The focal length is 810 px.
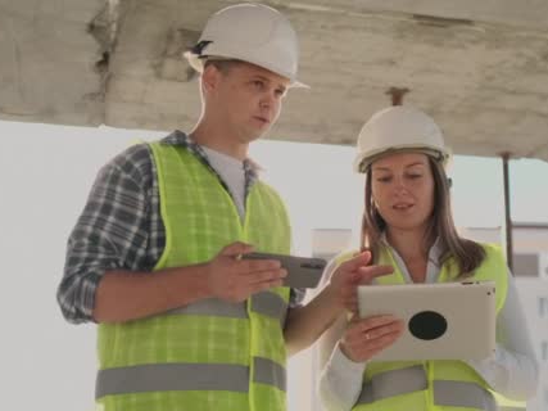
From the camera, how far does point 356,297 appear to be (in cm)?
230

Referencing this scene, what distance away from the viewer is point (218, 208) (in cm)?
216

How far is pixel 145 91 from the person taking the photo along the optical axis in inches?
231

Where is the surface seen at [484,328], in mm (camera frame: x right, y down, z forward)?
(583, 340, 2223)

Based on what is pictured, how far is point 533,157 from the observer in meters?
7.38

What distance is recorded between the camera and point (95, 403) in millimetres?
2039

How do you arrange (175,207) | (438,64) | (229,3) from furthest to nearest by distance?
(438,64)
(229,3)
(175,207)

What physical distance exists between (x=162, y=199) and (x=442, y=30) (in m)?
3.21

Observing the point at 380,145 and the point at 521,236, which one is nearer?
the point at 380,145

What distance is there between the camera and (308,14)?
4567 mm

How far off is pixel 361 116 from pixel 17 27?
9.16 ft

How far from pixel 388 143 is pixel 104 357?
47.7 inches

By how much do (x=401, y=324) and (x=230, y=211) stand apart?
1.83 ft

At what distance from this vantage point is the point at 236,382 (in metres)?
2.03

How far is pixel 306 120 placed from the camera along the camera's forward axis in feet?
21.4

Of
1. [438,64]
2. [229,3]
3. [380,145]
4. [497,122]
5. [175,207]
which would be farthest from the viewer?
[497,122]

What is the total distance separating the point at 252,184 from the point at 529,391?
1.07 m

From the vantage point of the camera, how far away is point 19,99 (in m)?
5.87

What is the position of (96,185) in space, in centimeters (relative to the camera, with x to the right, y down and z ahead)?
(-46, -5, 211)

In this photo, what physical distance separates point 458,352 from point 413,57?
10.9 feet

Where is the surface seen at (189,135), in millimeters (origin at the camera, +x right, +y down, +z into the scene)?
(-251, -207, 2396)

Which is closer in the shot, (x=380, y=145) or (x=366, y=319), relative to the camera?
(x=366, y=319)
